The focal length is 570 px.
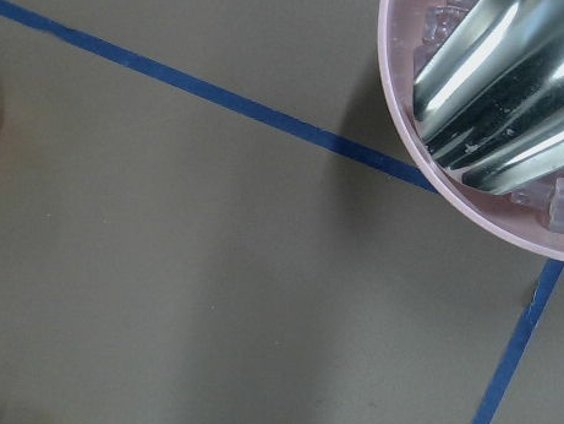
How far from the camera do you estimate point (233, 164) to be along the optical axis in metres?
0.357

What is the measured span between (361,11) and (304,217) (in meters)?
0.128

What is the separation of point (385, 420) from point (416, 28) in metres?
0.227

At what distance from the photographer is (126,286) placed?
0.368 meters

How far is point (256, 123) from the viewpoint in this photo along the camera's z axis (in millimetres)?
354

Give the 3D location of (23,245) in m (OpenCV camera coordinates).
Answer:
(-0.171, 0.023, 0.379)

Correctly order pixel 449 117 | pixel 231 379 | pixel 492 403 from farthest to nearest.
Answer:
1. pixel 231 379
2. pixel 492 403
3. pixel 449 117

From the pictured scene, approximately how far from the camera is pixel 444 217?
1.101 feet

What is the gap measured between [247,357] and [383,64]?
19.9 cm

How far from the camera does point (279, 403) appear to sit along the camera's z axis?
1.152 feet

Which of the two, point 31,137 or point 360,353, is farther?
point 31,137

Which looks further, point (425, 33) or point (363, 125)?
point (363, 125)

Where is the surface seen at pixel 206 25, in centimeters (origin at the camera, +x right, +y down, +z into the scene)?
(-4.7, -11.6, 36.0)

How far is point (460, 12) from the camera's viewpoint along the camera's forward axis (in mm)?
295

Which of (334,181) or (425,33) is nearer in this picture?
(425,33)

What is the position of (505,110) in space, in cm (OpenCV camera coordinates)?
(10.6, -4.8, 26.7)

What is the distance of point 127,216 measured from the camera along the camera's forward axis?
368 millimetres

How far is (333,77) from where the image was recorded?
0.347 m

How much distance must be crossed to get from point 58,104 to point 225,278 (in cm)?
15.8

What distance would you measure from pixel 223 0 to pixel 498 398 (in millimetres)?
295

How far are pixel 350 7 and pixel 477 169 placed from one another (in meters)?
0.134

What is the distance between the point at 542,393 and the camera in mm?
326

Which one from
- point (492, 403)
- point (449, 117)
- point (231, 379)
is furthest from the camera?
point (231, 379)
